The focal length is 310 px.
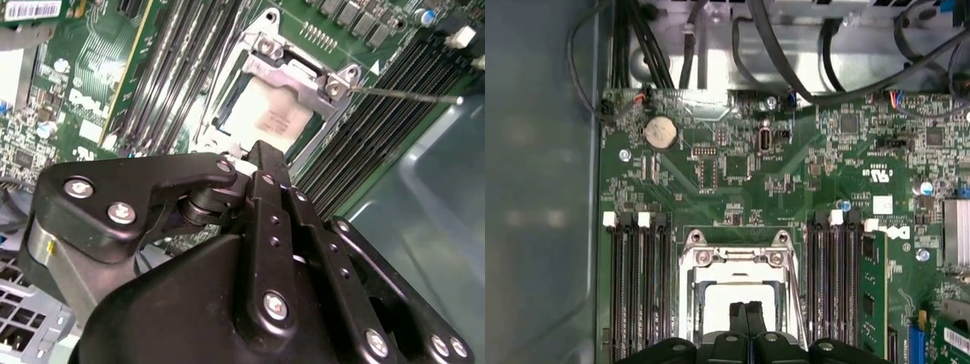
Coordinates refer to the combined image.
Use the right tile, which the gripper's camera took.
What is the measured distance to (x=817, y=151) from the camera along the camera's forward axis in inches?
8.22

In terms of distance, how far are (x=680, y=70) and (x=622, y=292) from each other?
157mm

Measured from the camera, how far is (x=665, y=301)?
0.652ft

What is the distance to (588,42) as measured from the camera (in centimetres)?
19.1

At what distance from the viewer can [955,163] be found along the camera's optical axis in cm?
21.0

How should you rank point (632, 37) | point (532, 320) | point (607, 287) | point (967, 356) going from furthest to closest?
1. point (632, 37)
2. point (607, 287)
3. point (967, 356)
4. point (532, 320)

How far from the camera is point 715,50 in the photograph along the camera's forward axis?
0.738ft

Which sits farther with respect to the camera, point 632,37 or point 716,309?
point 632,37

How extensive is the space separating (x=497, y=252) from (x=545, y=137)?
5.7 centimetres

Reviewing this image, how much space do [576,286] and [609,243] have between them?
0.107ft

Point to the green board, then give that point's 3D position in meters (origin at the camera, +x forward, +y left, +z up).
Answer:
(736, 162), at (0.207, -0.006, 0.013)

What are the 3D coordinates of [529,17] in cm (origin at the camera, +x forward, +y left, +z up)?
(13.4, 8.5, 7.1)

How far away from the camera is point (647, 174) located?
20.5 centimetres

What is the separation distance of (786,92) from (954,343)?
0.566ft

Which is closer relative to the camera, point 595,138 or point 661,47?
point 595,138

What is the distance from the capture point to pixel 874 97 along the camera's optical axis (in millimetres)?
211

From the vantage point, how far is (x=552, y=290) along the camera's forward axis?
0.152 metres

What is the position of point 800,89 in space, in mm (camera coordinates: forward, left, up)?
(180, -42, 53)
